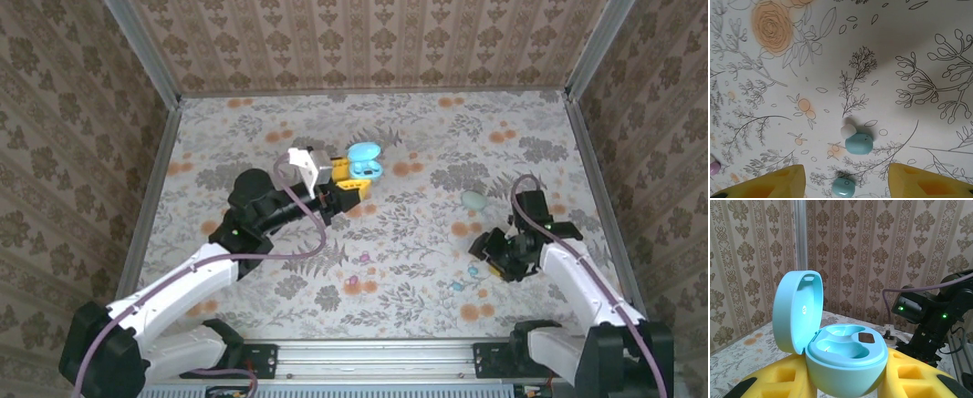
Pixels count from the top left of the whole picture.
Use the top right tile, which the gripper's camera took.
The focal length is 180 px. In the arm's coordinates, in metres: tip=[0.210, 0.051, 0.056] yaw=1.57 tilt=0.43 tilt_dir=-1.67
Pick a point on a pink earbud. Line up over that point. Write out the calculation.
Pink earbud: at (713, 167)
Going straight down, the gripper lands at: (872, 128)
Error right in the picture ~ -0.226 m
Error up in the picture ~ -0.109 m
Picture right, in the arm's axes = (cos(yaw), sin(yaw)) = (cos(1.57), sin(1.57)) = (0.001, 1.000)
Picture up, in the arm's axes = (-sin(yaw), cos(yaw)) = (-1.000, 0.001)
Move = error right * picture right + error up * picture up = -0.226 * (0.001, 1.000) + (-0.109) * (-1.000, 0.001) = (0.109, -0.226) m
Goal = tip + move = (0.210, 0.051) + (0.109, -0.226) = (0.319, -0.175) m
Distance to move = sqrt(0.109**2 + (-0.226)**2) = 0.251 m
Lined up before moving (within 0.02 m)? 0.251 >= 0.02, so no
